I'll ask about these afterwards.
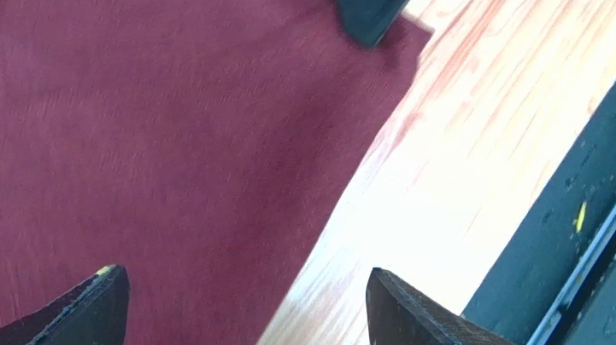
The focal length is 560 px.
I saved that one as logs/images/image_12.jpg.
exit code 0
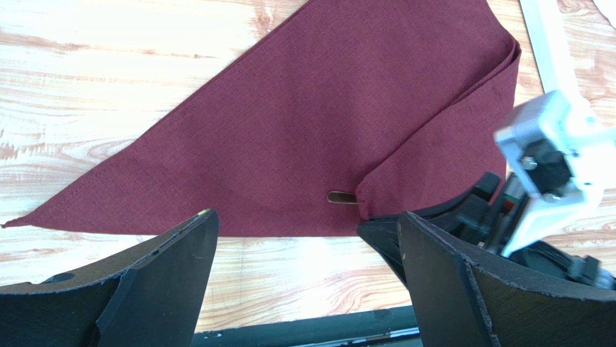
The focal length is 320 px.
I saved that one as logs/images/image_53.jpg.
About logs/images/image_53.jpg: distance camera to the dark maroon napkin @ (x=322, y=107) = 31.6 cm.
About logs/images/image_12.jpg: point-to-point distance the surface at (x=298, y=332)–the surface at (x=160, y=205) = 6.8 cm.
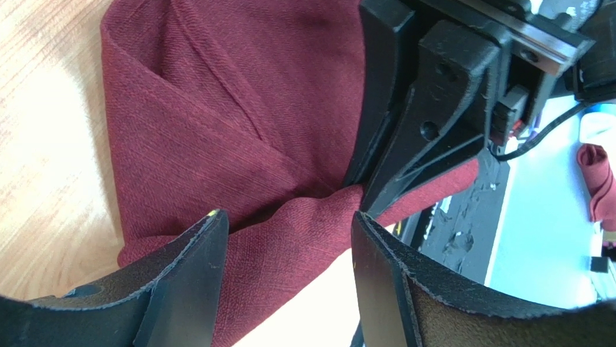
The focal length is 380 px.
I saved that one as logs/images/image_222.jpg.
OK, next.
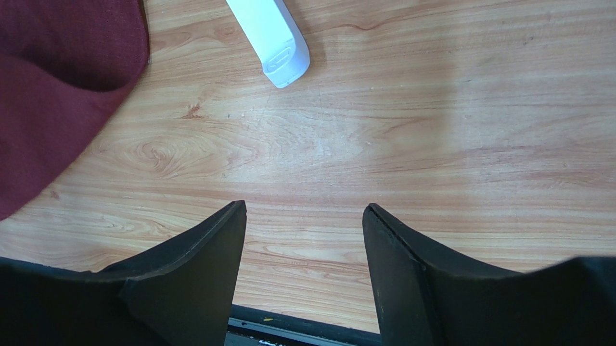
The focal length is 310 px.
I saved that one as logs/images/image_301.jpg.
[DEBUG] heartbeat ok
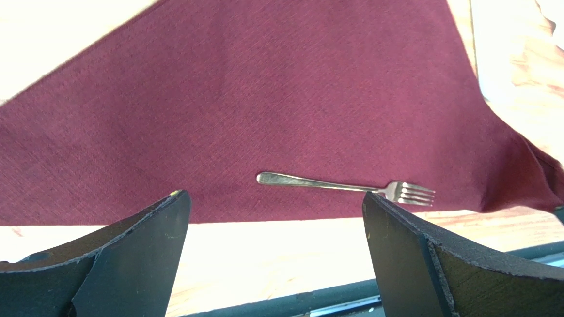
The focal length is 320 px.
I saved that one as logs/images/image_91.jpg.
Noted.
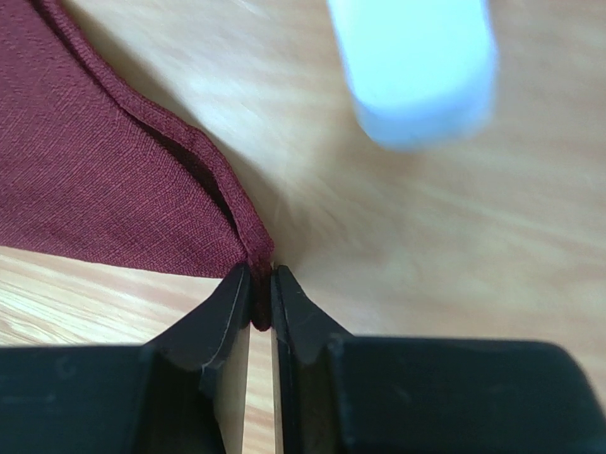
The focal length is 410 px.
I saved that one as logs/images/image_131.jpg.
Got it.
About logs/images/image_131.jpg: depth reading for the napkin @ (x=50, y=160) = 13.9 cm.
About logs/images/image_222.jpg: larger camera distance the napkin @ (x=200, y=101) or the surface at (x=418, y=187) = The surface at (x=418, y=187).
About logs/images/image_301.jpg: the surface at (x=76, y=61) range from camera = 30.3 cm.
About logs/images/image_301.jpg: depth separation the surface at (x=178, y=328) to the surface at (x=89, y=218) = 30.5 cm.
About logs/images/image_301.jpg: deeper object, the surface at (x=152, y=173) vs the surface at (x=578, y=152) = The surface at (x=152, y=173).
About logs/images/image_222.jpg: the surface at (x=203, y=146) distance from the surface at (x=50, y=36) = 7.2 cm.
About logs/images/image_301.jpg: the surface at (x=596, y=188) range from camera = 18.1 cm.
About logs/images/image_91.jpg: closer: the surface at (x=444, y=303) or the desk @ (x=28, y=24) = The surface at (x=444, y=303).
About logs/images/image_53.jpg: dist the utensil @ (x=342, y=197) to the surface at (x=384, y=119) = 9.3 cm.
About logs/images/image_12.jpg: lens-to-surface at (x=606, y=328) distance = 22.3 cm.
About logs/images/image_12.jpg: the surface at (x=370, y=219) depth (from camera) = 21.2 cm.
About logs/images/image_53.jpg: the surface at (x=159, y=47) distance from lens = 27.4 cm.
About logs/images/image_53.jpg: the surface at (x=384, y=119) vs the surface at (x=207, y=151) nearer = The surface at (x=207, y=151).
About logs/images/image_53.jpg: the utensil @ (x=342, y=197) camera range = 32.6 cm.
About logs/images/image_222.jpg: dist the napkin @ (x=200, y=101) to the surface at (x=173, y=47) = 2.7 cm.
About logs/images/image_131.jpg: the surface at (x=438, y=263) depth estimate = 13.9 cm.
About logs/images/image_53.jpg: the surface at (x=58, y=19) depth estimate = 25.3 cm.
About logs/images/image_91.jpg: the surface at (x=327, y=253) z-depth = 33.4 cm.
